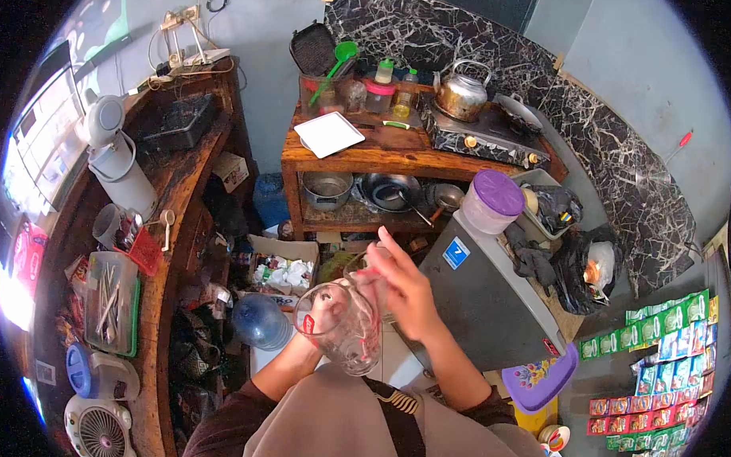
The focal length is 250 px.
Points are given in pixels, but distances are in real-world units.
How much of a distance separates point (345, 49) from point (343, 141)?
50.1 centimetres

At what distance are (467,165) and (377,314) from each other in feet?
2.931

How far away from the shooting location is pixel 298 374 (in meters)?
0.311

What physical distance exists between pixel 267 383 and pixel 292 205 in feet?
2.809

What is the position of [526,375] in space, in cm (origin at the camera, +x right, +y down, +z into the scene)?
(64.1, 58.1, 68.4)

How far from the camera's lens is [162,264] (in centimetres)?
56.1

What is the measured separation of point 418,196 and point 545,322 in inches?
38.24

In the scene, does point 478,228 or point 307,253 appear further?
point 307,253

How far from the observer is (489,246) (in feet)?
1.896

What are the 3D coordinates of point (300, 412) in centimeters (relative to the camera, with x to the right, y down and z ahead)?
(-7.1, 19.2, 19.7)

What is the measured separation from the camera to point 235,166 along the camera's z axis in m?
1.187

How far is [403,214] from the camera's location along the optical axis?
4.203ft

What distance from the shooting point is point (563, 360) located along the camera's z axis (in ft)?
2.256

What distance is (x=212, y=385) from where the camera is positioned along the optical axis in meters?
0.673

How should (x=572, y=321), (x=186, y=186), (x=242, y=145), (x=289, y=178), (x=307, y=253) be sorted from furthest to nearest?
(x=307, y=253)
(x=242, y=145)
(x=289, y=178)
(x=186, y=186)
(x=572, y=321)

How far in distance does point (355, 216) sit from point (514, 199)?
87.8 centimetres

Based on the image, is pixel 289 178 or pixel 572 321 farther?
pixel 289 178

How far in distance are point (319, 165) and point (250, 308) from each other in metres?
0.734

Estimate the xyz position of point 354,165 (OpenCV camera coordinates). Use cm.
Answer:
(-4.0, -23.6, 89.3)

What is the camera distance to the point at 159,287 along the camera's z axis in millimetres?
521

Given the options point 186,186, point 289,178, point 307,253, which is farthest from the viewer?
point 307,253

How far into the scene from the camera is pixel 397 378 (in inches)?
48.61
